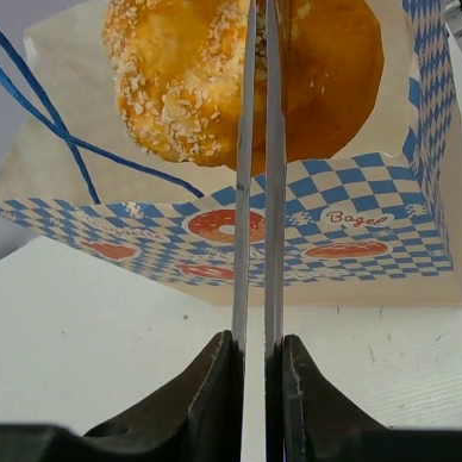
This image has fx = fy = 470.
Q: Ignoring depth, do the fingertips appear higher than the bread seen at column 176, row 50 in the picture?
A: No.
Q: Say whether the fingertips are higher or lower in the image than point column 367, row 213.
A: The fingertips are lower in the image.
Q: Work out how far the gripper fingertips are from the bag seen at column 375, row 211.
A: I'd put it at 0.118 meters.
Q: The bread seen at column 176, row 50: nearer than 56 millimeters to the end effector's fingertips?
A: No
